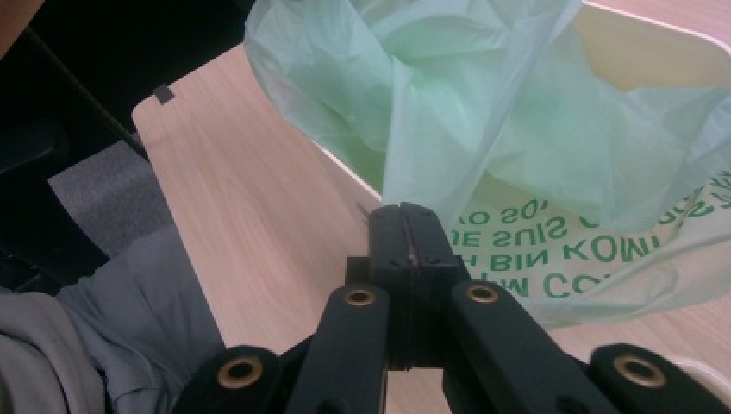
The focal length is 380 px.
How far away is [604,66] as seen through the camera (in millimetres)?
206

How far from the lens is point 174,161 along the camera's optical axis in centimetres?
43.2

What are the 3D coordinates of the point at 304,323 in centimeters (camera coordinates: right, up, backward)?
(-4.6, -8.9, -28.6)

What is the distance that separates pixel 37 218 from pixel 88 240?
0.259ft

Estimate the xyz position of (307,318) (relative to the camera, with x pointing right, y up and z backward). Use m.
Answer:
(-0.044, -0.085, -0.288)

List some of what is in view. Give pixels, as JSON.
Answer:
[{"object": "liner", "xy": [481, 130]}]

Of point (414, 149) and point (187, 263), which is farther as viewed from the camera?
point (187, 263)

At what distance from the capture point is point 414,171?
0.155m

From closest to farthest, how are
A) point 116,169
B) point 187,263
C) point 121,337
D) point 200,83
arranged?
point 121,337 → point 187,263 → point 200,83 → point 116,169

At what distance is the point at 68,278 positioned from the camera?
1.635ft

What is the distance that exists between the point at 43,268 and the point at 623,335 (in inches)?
24.43

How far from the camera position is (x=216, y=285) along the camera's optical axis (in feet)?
1.062

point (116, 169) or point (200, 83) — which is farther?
point (116, 169)

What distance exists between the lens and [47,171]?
1.346ft

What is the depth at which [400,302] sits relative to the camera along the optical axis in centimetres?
8.4

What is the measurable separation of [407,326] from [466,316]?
0.019 meters

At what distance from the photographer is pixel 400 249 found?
9.1cm

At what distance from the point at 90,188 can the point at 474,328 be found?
1.699 meters
